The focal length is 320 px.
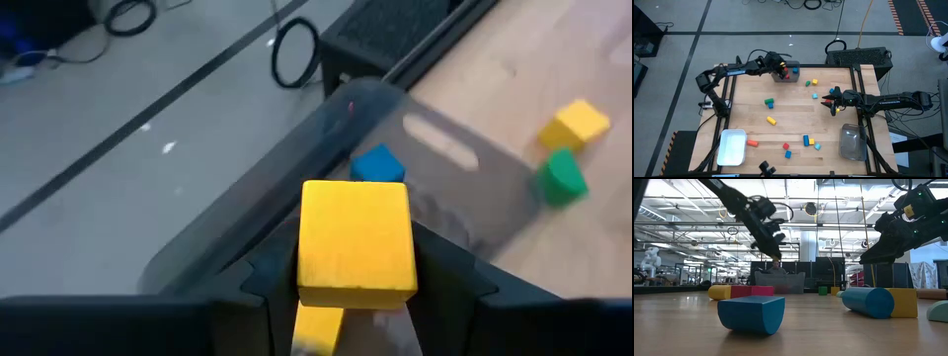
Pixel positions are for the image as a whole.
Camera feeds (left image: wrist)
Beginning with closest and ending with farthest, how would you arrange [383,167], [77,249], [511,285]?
1. [511,285]
2. [383,167]
3. [77,249]

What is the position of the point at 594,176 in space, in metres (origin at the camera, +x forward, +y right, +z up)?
(0.256, 0.224, 0.004)

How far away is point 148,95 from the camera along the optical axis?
1.504 m

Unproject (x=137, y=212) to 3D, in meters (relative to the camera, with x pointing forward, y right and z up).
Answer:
(1.216, -0.692, -0.118)

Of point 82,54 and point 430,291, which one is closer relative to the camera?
point 430,291

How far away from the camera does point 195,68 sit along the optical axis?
1557mm

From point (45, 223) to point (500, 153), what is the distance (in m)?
1.583

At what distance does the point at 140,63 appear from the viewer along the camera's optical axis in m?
1.611

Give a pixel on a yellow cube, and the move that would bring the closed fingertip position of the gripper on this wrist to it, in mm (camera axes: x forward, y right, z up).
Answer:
(355,240), offset (-26, -1, 4)

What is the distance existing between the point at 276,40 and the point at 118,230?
3.011 feet

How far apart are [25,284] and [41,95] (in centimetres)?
96.3

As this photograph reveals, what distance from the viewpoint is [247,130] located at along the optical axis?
4.414ft

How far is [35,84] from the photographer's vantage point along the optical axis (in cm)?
161.0

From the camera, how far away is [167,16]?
69.69 inches

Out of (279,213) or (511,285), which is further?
(279,213)

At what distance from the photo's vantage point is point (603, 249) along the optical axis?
0.230m

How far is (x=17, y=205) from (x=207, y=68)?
97.8 centimetres

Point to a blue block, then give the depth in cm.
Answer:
[376, 164], 23.8 cm

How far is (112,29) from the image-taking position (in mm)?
1752
